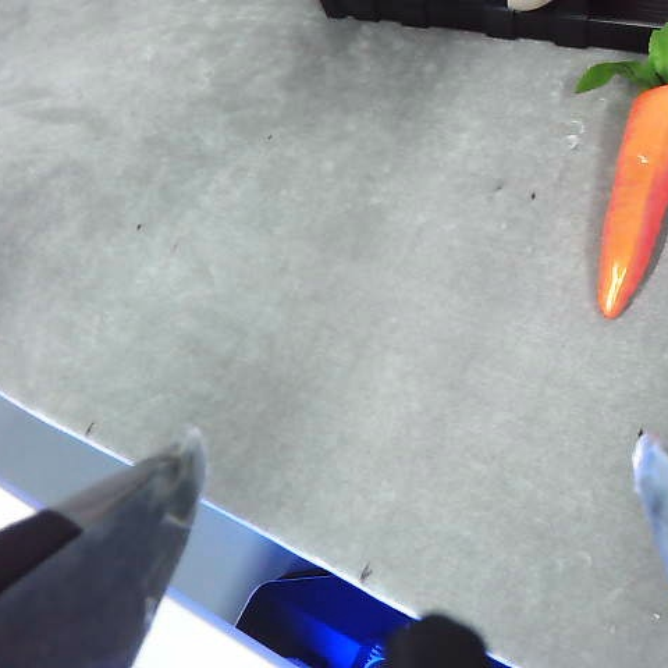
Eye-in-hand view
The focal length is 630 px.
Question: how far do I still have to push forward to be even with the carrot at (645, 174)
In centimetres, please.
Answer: ~24.5 centimetres

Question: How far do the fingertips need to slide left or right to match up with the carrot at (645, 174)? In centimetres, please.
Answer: right by 12.3 centimetres

